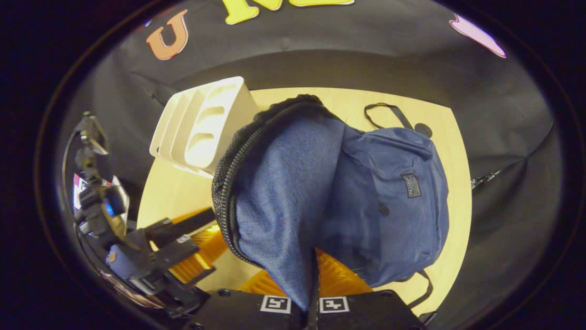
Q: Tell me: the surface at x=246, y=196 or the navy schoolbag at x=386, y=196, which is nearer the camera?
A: Pretty sure it's the surface at x=246, y=196.
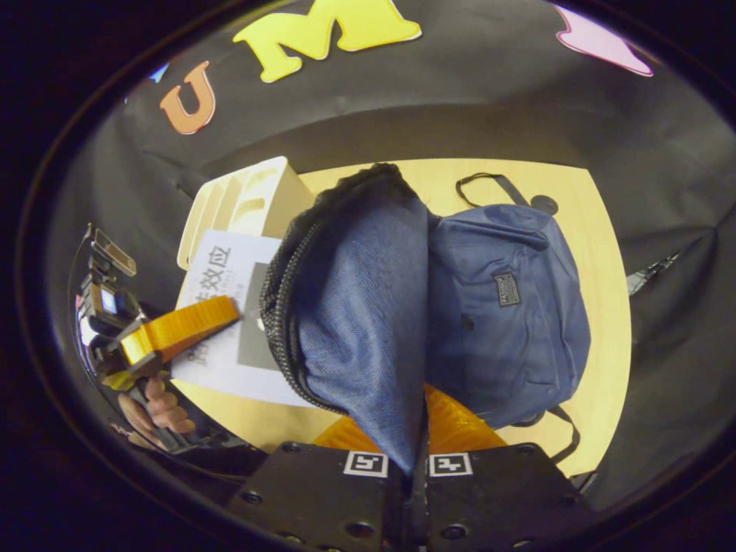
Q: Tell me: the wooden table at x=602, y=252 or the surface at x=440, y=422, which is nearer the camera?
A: Pretty sure it's the surface at x=440, y=422.
